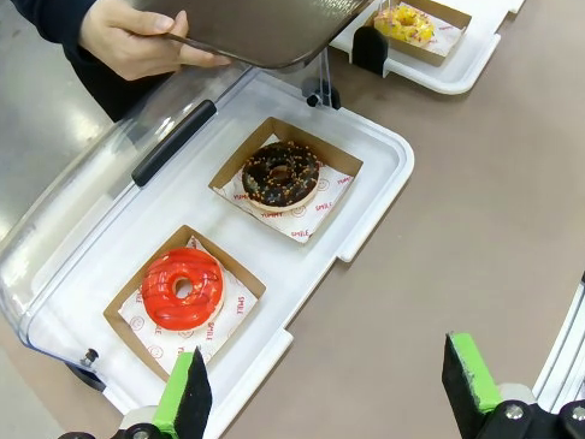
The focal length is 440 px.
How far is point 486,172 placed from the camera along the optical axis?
53.0 centimetres

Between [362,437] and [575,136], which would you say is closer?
[362,437]

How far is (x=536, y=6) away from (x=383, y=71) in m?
0.403

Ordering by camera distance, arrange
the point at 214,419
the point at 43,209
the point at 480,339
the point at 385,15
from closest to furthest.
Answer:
the point at 43,209
the point at 214,419
the point at 480,339
the point at 385,15

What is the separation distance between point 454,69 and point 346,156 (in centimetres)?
24.8

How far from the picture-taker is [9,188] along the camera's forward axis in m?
1.784

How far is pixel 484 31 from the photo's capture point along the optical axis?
2.109 ft

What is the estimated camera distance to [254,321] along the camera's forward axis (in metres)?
0.461

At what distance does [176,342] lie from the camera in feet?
1.501

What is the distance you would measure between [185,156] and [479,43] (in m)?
0.496

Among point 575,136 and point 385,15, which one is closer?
point 575,136

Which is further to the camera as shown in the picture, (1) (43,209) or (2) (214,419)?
(2) (214,419)

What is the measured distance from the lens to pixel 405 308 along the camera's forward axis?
0.462 m

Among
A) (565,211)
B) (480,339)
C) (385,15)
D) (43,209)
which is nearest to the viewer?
(43,209)

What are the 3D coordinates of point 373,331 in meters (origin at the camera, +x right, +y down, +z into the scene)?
(0.087, 0.121, 0.454)

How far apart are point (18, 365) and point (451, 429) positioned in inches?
21.04

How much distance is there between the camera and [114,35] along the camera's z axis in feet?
1.212

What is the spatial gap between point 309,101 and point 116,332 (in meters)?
0.363

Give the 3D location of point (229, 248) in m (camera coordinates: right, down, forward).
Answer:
(-0.074, 0.034, 0.507)

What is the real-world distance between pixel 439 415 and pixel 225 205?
0.349m

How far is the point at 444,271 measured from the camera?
1.563ft

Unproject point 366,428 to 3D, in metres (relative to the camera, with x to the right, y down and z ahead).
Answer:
(0.074, 0.216, 0.408)

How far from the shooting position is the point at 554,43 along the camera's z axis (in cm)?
63.5
